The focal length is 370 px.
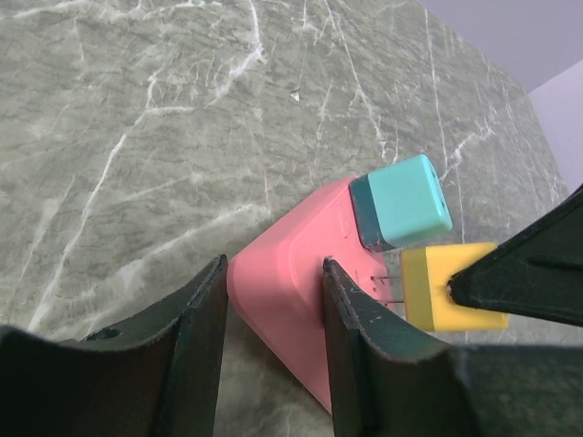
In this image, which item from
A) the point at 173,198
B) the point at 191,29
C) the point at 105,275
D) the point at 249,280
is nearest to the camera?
the point at 249,280

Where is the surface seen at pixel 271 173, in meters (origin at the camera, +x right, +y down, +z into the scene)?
(-0.013, -0.029, 0.241)

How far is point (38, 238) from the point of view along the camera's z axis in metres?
0.151

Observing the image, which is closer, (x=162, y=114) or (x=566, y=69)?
(x=162, y=114)

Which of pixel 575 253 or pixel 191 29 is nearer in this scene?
pixel 575 253

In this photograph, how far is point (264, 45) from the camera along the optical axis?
0.945 feet

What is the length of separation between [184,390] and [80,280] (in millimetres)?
99

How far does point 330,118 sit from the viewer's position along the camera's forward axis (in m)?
0.303

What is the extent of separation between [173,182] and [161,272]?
1.97 inches

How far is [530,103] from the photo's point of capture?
2.337 ft

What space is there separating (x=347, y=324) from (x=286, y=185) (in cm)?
16.7

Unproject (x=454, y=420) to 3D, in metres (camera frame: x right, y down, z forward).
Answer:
(0.015, 0.018, 0.033)

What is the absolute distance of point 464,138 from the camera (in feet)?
1.483

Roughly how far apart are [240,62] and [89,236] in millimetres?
165

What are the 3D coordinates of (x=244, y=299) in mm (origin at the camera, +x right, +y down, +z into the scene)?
(-17, 30, 136)

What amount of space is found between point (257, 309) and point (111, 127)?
12.4 centimetres

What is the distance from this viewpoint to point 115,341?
0.069 metres

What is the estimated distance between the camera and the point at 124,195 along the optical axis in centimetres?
17.9

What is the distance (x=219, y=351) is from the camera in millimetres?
117

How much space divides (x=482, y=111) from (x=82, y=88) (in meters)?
0.516

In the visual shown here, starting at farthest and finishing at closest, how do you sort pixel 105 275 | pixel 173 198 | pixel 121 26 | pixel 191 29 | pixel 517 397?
1. pixel 191 29
2. pixel 121 26
3. pixel 173 198
4. pixel 105 275
5. pixel 517 397

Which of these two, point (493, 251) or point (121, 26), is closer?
point (493, 251)

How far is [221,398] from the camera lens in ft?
0.554
